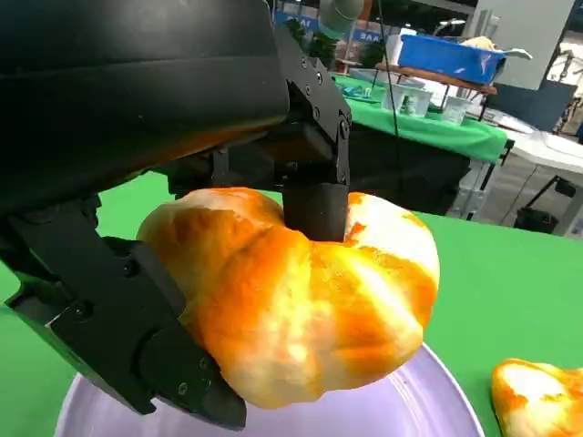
Q1. depth from camera for the point at (454, 353)
[A] 434 millimetres
[B] 256 millimetres
A1. B

Q2. Tell me the distance from the camera to the point at (71, 335).
[A] 42 millimetres
[B] 25 millimetres
[C] 69 millimetres
A2. C

Q3. Check whether the point at (506, 348) lies at a greater depth than the point at (482, 129).
[A] Yes
[B] No
A3. B

Q4. Quick check: how far is the point at (429, 414) from the point at (482, 129)?
[A] 782 millimetres
[B] 2983 millimetres
[C] 1527 millimetres
A4. A

